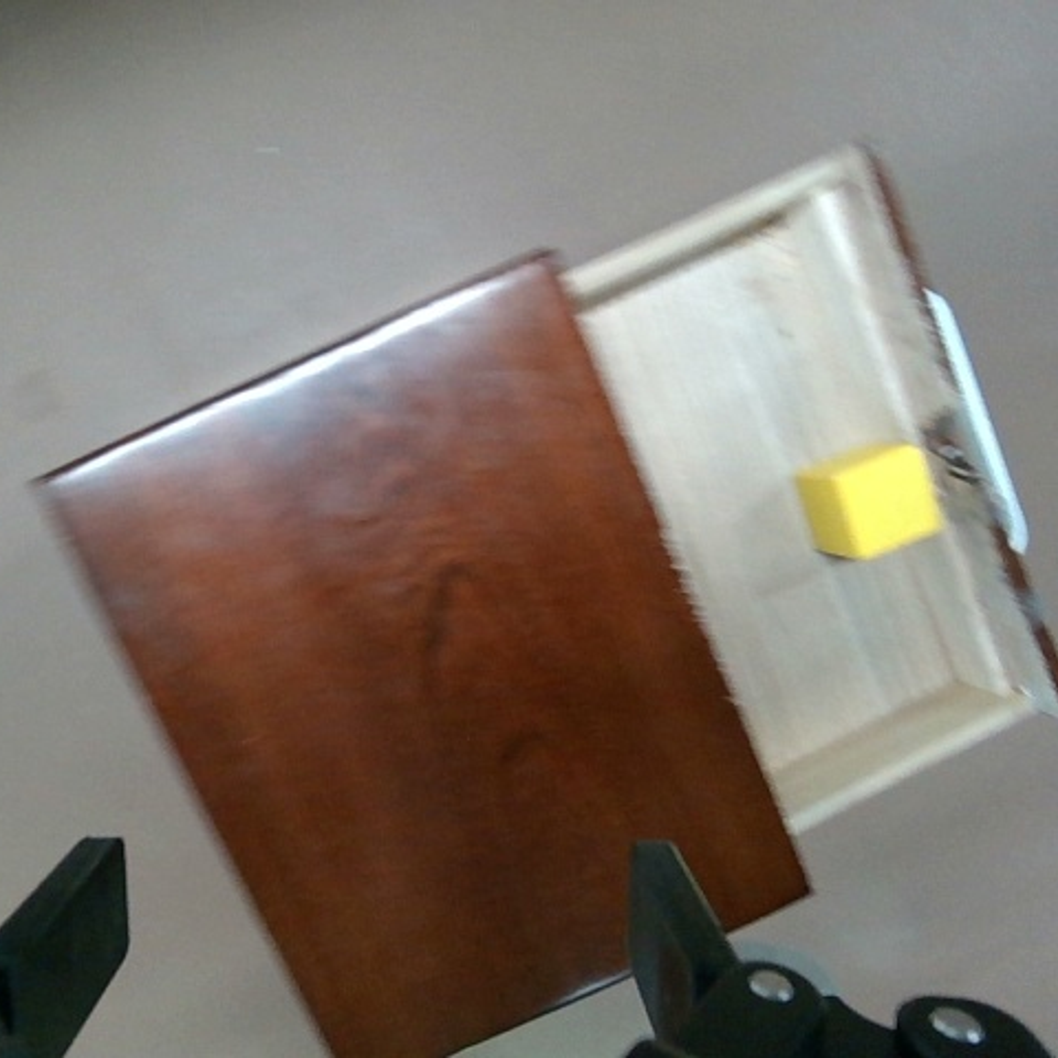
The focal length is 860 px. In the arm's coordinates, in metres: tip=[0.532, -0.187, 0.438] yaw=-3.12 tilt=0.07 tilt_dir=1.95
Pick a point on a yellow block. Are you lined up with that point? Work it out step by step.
Yellow block: at (869, 501)
Where the gripper would land: (398, 596)
Offset right in the picture ≈ 0.252 m
Offset up in the picture ≈ 0.034 m
Picture right, in the arm's axes = (cos(yaw), sin(yaw)) = (cos(-3.12), sin(-3.12)) = (-1.000, -0.022)
Picture up, in the arm's axes = (-sin(yaw), cos(yaw)) = (0.022, -1.000)
Move = offset right × picture right + offset up × picture up = 0.252 × (-1.000, -0.022) + 0.034 × (0.022, -1.000) = (-0.251, -0.040) m
Target = tip + move = (0.532, -0.187) + (-0.251, -0.040) = (0.281, -0.227) m
Distance to move = √((-0.251)² + (-0.040)²) = 0.254 m
Lined up (within 0.02 m)? 0.254 ≥ 0.02, so no
